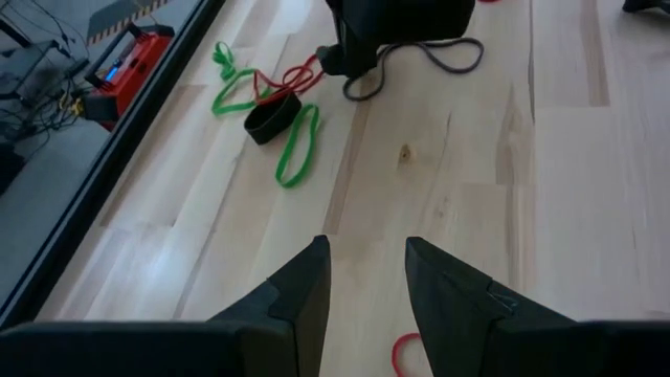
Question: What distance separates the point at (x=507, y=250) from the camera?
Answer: 0.194 m

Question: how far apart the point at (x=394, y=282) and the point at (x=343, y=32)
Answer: 0.179 m

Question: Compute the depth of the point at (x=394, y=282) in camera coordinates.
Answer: 0.204 m

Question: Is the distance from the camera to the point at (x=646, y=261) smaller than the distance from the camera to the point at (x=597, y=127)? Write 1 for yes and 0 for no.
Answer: 1

